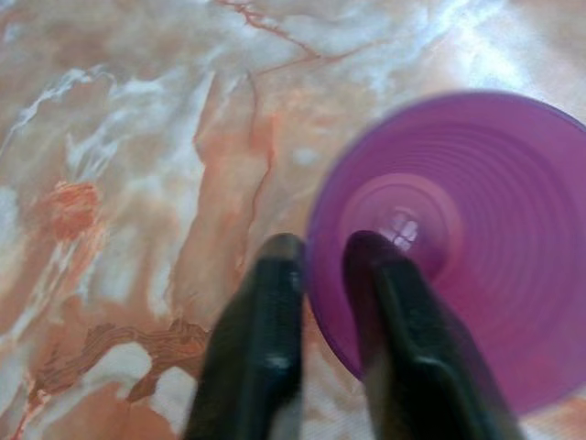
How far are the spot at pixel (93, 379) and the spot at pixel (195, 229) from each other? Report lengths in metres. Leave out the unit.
0.089
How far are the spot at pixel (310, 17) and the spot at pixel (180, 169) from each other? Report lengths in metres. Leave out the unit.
0.131
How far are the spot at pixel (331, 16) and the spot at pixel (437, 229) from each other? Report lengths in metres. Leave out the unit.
0.163
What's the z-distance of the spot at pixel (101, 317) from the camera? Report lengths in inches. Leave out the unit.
7.7
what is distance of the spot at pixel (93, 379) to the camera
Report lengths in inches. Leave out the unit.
7.3
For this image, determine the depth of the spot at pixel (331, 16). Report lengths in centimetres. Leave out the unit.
23.9
